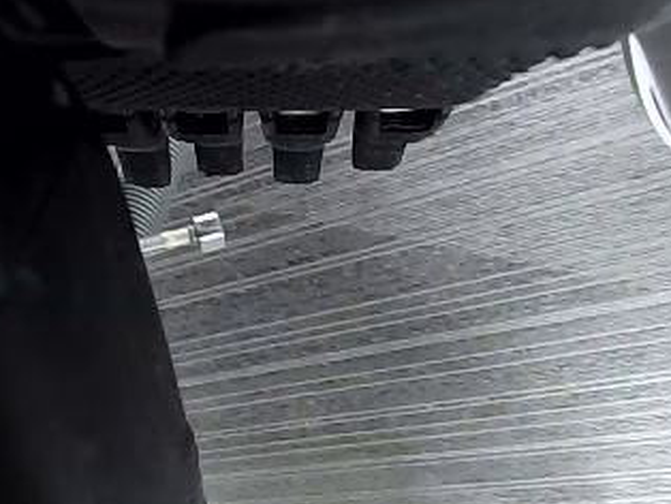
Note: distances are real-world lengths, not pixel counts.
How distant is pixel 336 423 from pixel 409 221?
29.2 cm

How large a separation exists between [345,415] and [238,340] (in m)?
0.167

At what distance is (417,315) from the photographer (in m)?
0.737

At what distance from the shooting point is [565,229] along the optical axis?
66.7cm

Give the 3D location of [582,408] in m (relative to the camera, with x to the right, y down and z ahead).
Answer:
(0.270, 0.175, 0.729)

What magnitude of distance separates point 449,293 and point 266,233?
218 mm

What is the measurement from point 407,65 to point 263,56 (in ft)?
0.048

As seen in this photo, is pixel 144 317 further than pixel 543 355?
No

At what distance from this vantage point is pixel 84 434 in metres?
0.056

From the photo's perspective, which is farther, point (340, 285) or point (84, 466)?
point (340, 285)

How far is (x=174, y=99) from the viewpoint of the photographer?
7.0cm

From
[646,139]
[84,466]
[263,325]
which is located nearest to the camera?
[84,466]

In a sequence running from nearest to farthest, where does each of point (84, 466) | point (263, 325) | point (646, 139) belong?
1. point (84, 466)
2. point (646, 139)
3. point (263, 325)

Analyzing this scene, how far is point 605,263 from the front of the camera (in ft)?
2.196

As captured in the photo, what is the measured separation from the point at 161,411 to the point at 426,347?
2.287 ft

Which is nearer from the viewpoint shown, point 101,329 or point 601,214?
point 101,329

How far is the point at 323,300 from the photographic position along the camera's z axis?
0.761m

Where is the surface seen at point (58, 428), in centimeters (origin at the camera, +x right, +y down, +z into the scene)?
(-2.4, 1.5, 5.3)

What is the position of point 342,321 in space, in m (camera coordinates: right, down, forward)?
(0.008, 0.084, 0.764)

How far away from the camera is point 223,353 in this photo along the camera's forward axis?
2.708 ft

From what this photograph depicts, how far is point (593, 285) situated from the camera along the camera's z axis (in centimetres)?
68.0

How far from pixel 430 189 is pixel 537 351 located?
0.704 feet

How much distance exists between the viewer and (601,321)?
0.690 meters
